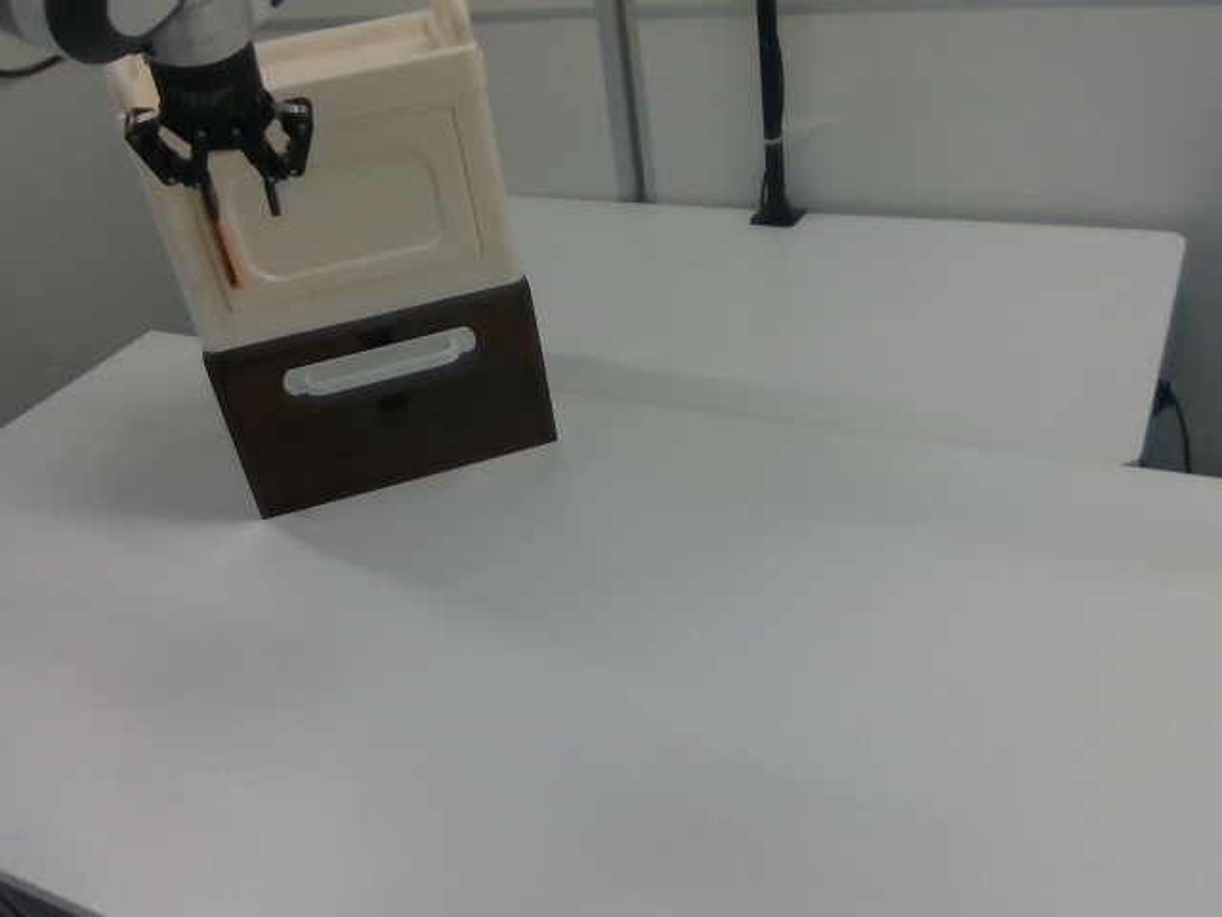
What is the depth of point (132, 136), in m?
0.87
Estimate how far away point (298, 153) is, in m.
0.92
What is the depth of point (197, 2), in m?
0.76
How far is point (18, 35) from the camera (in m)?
0.69
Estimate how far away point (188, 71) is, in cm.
81.1
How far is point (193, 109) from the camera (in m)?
0.83
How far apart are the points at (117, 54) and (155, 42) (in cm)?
9.0
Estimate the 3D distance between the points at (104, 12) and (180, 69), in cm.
14.8
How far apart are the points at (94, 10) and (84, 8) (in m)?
0.005
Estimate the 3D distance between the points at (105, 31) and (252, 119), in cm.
20.8
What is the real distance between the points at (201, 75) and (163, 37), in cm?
4.0
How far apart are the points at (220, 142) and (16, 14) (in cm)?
23.3
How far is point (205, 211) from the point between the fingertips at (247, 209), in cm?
3.4
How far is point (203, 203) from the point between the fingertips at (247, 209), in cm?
3.7
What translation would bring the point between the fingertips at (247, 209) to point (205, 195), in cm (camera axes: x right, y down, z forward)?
-2.3, -0.3, -3.5
